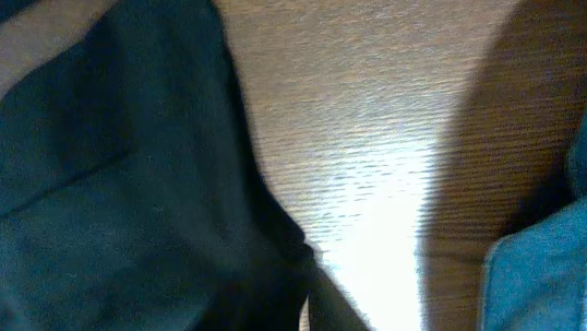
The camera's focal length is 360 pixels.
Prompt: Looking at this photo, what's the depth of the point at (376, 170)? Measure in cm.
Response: Around 16.5 cm.

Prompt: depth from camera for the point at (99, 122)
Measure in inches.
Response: 5.7 in.

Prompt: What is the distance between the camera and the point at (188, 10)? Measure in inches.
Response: Roughly 5.2 in from the viewpoint.

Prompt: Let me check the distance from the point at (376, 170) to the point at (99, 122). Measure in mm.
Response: Roughly 124 mm.

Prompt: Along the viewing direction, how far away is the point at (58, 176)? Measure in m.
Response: Maybe 0.151 m.

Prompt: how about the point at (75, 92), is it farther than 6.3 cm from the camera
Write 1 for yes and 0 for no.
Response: 1

